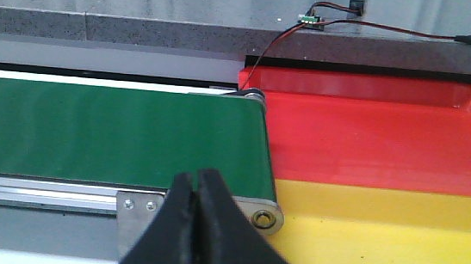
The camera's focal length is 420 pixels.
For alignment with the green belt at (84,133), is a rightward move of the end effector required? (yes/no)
No

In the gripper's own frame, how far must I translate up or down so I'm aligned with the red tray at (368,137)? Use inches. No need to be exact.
down 6

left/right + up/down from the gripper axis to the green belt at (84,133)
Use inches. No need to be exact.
left 4, down 3

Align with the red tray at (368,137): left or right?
right

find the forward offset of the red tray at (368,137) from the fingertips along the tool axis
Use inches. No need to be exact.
14

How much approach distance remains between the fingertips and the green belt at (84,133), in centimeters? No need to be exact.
22

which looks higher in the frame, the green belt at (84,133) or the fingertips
The green belt at (84,133)

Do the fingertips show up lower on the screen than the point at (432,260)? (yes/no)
No

